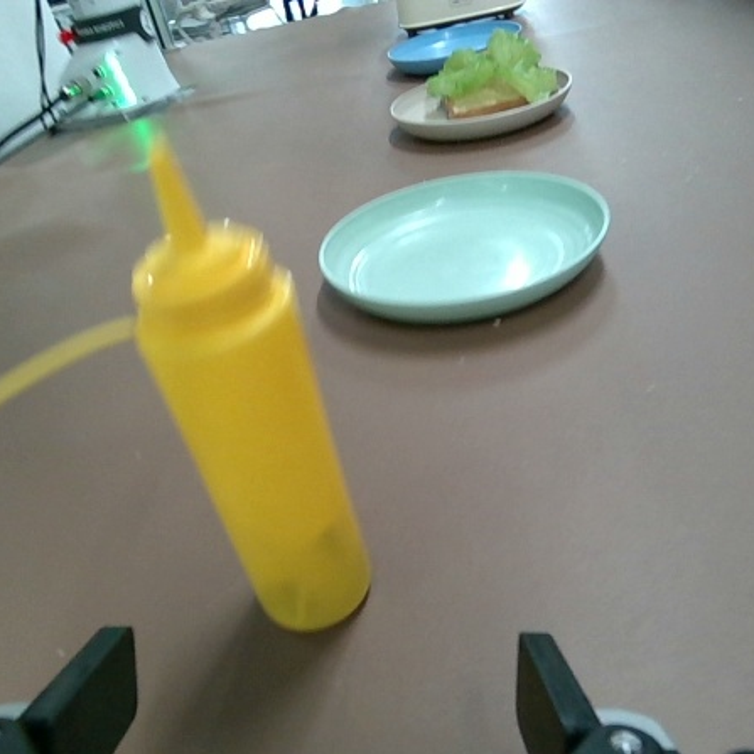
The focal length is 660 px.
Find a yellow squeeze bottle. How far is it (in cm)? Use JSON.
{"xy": [220, 333], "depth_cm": 17.1}
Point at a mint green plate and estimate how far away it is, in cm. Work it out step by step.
Location: (466, 245)
Edges: (320, 268), (607, 227)
Span in the image = sqrt((607 - 320)^2 + (268 - 227)^2) = 290 px
Real span: about 19.1 cm
Distance from the camera = focal length * real span / span in the image = 660 * 19.1 / 290 = 43.5 cm
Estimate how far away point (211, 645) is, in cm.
25.8
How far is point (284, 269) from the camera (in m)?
0.514
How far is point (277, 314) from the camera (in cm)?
17.8
